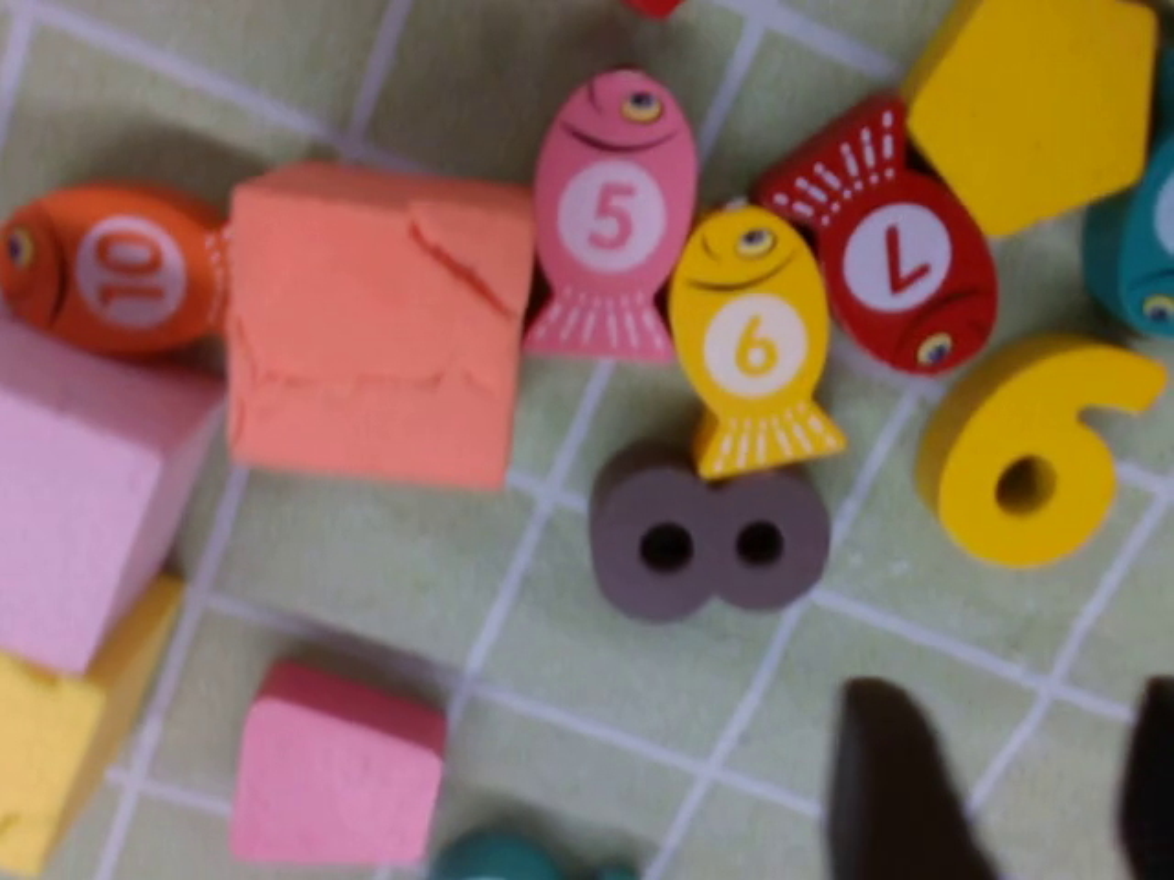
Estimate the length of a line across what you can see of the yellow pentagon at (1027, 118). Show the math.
Actual size ≈ 3.4 cm
Endpoints: (908, 118), (1149, 118)
Size in the image = 1149 − 908 = 241 px
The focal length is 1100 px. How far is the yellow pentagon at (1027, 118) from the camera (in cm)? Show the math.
Distance = focal length × actual size ÷ size in the image = 1100 × 3.4 ÷ 241 = 15.5 cm
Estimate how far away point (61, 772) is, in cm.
16.5
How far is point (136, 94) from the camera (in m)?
0.164
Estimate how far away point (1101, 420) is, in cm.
18.7
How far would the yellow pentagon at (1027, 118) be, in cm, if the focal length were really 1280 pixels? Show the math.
Distance = focal length × actual size ÷ size in the image = 1280 × 3.4 ÷ 241 = 18.1 cm
